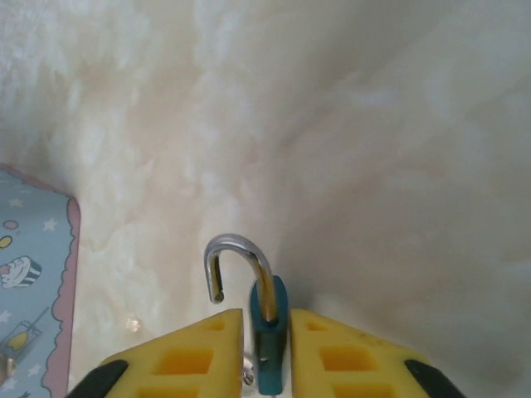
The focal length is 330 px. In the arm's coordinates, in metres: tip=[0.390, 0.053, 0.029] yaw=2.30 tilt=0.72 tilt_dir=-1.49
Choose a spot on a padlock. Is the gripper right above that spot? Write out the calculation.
Padlock: pixel (270, 332)
Going straight down, the gripper lands at: (267, 325)
Gap right in the picture ≈ 0.003 m
Gap up in the picture ≈ 0.001 m
Picture right, in the arm's axes = (cos(yaw), sin(yaw)) = (cos(2.30), sin(2.30)) = (-0.666, 0.746)
Picture up, in the arm's axes = (-sin(yaw), cos(yaw)) = (-0.746, -0.666)
Move = gap right × picture right + gap up × picture up = 0.003 × (-0.666, 0.746) + 0.001 × (-0.746, -0.666) = (-0.003, 0.002) m
Target = tip + move = (0.390, 0.053) + (-0.003, 0.002) = (0.387, 0.055) m
Length of the move = √((-0.003)² + 0.002²) = 0.004 m
Lined up (within 0.02 m)? 0.004 < 0.02, so yes
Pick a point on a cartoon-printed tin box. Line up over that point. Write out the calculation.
Cartoon-printed tin box: pixel (24, 290)
Going straight down, the gripper lands at: (267, 325)
Gap right in the picture ≈ -0.145 m
Gap up in the picture ≈ -0.012 m, ignoring height (the point only appears above the landing spot because of the viewpoint)
Picture right, in the arm's axes = (cos(yaw), sin(yaw)) = (cos(2.30), sin(2.30)) = (-0.666, 0.746)
Picture up, in the arm's axes = (-sin(yaw), cos(yaw)) = (-0.746, -0.666)
Move = gap right × picture right + gap up × picture up = -0.145 × (-0.666, 0.746) + (-0.012) × (-0.746, -0.666) = (0.106, -0.100) m
Target = tip + move = (0.390, 0.053) + (0.106, -0.100) = (0.496, -0.047) m
Length of the move = √(0.106² + (-0.100)²) = 0.146 m
Lined up before moving (within 0.02 m)? 0.146 ≥ 0.02, so no
